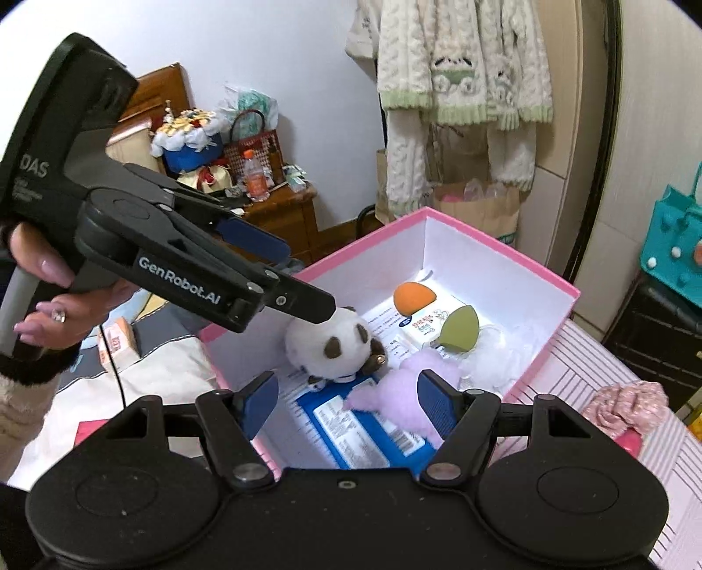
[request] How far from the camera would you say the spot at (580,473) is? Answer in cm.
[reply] 4.5 cm.
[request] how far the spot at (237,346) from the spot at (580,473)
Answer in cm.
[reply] 28.5 cm.
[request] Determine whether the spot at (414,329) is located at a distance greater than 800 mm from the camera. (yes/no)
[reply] No.
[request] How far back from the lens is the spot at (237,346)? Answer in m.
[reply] 0.290 m.
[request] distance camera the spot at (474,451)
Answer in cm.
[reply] 6.1 cm.
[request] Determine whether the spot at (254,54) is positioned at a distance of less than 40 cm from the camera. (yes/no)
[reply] No.
